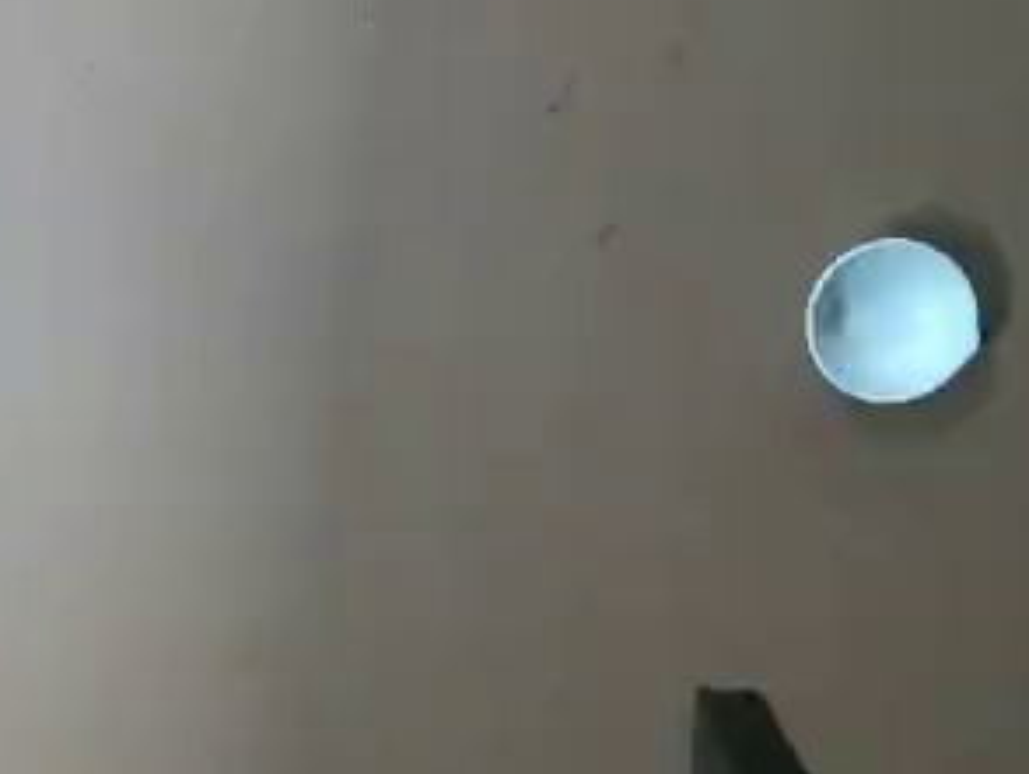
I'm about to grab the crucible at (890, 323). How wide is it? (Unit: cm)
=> ~6.9 cm
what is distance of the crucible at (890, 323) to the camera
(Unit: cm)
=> ~54.5 cm
